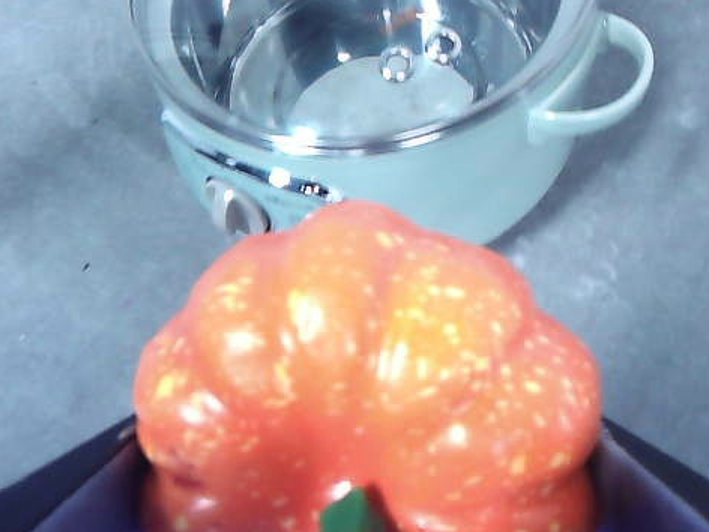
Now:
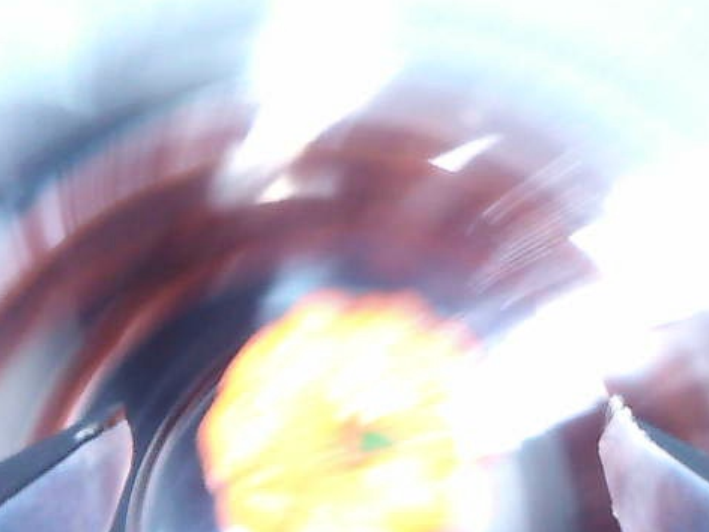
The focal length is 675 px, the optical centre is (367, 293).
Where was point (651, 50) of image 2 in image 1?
out of view
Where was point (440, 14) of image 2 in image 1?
out of view
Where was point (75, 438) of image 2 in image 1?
on the gripper
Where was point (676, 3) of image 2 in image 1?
out of view
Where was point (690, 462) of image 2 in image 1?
on the gripper
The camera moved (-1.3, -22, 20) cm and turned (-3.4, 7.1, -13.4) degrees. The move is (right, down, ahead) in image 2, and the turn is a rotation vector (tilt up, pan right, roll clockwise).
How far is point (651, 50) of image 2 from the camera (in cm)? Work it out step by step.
Match in image 1: out of view, so can't triangulate
Depth by eye ≈ 36.1 cm
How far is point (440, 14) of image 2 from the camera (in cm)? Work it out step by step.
Match in image 1: out of view, so can't triangulate
Depth by eye ≈ 35.7 cm
